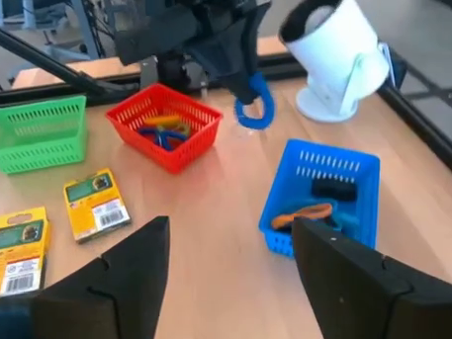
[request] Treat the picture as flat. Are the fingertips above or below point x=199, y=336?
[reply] above
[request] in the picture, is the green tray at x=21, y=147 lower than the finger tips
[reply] no
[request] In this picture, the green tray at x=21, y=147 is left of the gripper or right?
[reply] left
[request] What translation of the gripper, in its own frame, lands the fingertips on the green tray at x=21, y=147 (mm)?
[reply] 276 mm to the left, 68 mm down, 347 mm forward
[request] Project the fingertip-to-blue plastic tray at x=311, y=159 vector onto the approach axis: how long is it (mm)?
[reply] 312 mm
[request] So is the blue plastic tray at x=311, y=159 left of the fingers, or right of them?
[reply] right
